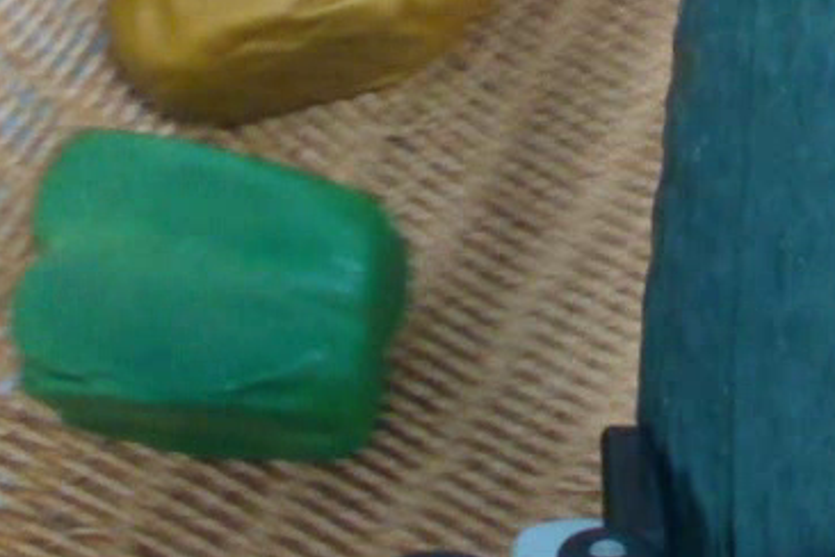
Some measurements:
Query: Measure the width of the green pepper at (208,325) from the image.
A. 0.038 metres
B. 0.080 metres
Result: B. 0.080 metres
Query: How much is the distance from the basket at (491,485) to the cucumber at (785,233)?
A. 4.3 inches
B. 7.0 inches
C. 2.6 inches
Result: B. 7.0 inches
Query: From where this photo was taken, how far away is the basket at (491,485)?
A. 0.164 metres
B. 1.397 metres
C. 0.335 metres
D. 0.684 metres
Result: C. 0.335 metres
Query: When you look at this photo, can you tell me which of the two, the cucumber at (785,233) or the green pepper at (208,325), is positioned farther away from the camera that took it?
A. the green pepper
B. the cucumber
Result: A. the green pepper
